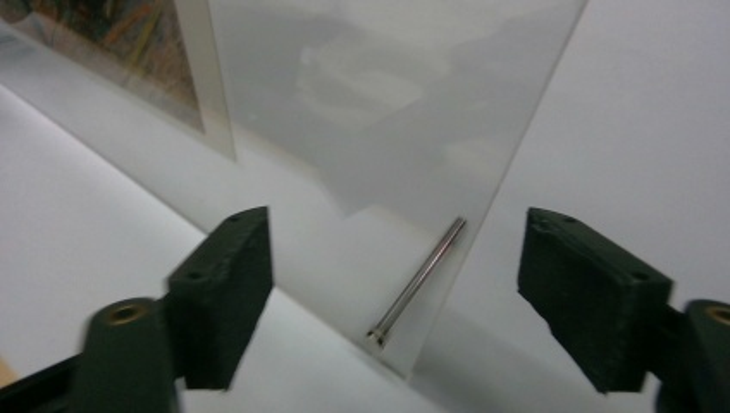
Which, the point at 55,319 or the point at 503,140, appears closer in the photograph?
the point at 55,319

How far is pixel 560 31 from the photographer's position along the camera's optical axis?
0.223 meters

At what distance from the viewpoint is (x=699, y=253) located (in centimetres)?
14.6

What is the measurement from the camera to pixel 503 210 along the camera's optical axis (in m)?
0.167

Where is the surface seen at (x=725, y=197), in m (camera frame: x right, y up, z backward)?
(0.155, 0.004, -0.160)

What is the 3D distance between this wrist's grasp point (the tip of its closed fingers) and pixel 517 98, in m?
0.132

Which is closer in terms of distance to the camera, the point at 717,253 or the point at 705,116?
the point at 717,253

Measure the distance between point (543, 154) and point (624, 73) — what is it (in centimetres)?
8.4

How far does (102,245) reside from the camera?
17.0cm

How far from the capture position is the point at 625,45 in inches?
8.77

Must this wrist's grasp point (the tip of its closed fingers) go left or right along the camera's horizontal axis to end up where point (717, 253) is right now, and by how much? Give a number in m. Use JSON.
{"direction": "right", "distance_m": 0.129}

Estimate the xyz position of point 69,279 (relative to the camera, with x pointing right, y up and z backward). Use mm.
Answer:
(-125, -31, -157)

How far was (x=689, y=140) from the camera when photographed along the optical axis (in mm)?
179

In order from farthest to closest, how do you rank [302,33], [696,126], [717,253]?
[302,33], [696,126], [717,253]

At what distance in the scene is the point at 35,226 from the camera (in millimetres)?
175

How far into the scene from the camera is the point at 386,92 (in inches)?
8.42

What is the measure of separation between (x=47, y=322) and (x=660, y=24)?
360 millimetres

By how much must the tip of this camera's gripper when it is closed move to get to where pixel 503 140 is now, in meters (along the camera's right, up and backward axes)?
(0.061, 0.040, -0.075)

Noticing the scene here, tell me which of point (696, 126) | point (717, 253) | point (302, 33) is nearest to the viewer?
point (717, 253)

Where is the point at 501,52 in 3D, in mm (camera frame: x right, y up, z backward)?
(80, 90, -218)

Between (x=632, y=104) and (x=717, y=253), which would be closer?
(x=717, y=253)

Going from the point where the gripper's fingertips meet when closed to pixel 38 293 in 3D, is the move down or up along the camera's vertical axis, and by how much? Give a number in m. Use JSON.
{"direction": "down", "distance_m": 0.029}

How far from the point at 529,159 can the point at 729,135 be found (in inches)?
3.86

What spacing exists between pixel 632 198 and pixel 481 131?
0.073 metres

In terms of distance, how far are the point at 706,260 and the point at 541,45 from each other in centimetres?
14.1

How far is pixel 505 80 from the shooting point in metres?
0.208

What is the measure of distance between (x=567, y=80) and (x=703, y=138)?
0.069 meters
